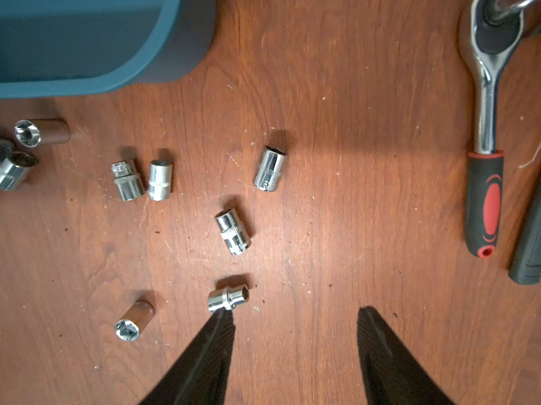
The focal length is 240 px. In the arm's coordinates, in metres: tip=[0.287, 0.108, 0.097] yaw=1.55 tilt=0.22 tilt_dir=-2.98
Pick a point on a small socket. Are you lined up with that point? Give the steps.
Small socket: at (229, 299)
Spot straight below the gripper: (305, 228)
Offset right in the image ≈ -0.057 m
Offset up in the image ≈ -0.052 m
Image right, in the arm's axes = (cos(yaw), sin(yaw)) = (cos(1.55), sin(1.55)) = (0.021, 1.000)
Image up, in the arm's axes = (-sin(yaw), cos(yaw)) = (-1.000, 0.021)
Move = offset right × image right + offset up × image up = -0.057 × (0.021, 1.000) + (-0.052) × (-1.000, 0.021) = (0.051, -0.058) m
New position = tip + move = (0.287, 0.108) + (0.051, -0.058) = (0.338, 0.050) m
Length of the move = √(0.051² + (-0.058)²) = 0.077 m
Lined up (within 0.02 m)? 0.077 ≥ 0.02, so no
